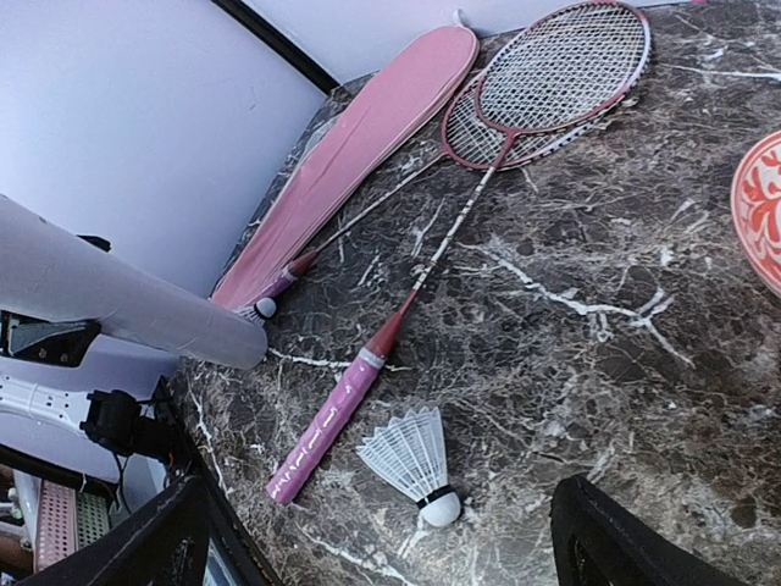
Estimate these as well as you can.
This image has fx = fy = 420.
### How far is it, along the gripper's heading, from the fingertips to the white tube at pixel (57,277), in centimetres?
13.7 centimetres along the approach axis.

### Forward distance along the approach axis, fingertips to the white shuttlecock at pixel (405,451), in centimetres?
About 12.9 centimetres.

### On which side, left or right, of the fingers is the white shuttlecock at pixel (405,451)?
Should be right.

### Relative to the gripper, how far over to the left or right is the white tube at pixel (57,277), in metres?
For the white tube at pixel (57,277): 0.209 metres left.

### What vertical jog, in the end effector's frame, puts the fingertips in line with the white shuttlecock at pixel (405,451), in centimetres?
The TCP, moving up or down in the gripper's frame to center on the white shuttlecock at pixel (405,451), needs to go 11.8 centimetres down.

